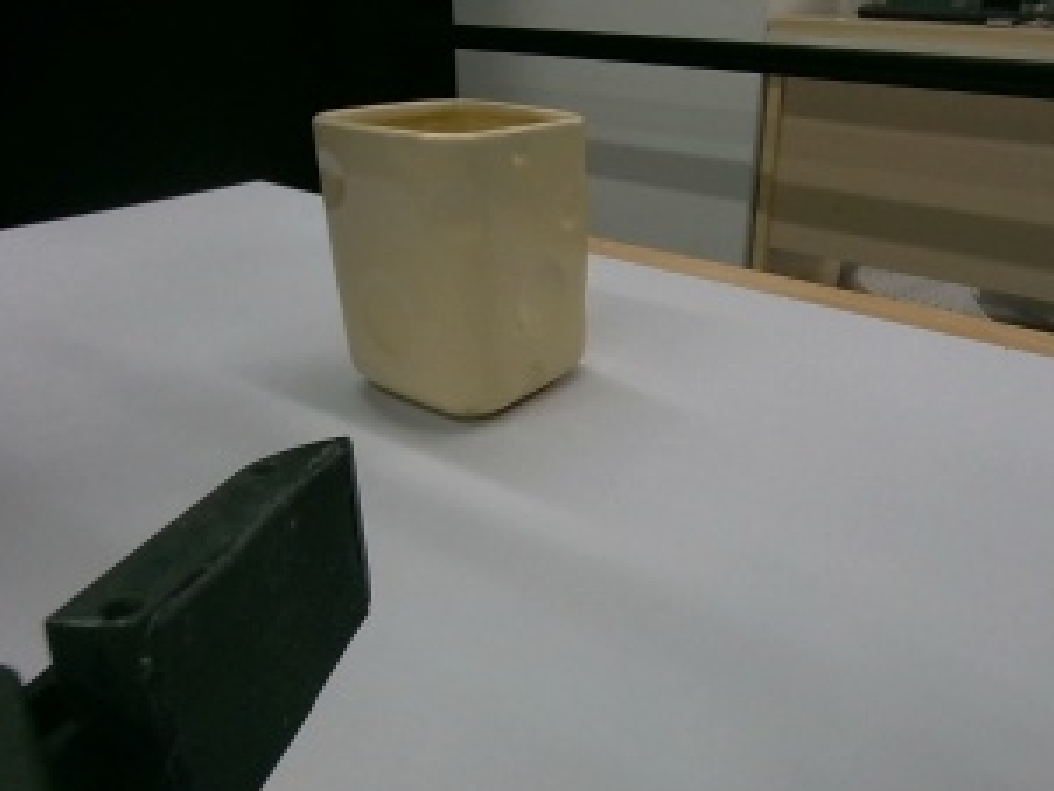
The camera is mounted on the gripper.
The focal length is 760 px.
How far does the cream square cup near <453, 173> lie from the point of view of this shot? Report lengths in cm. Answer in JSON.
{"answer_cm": 24.9}
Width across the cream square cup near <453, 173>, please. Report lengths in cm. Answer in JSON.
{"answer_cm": 9.7}
